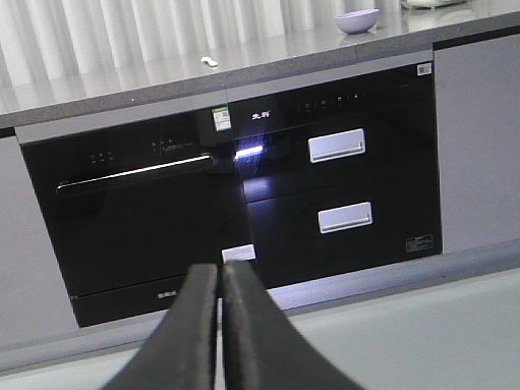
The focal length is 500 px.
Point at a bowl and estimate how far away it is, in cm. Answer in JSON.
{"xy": [357, 21], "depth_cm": 156.5}
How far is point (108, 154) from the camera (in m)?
1.446
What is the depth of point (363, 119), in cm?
148.1
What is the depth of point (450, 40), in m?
1.310
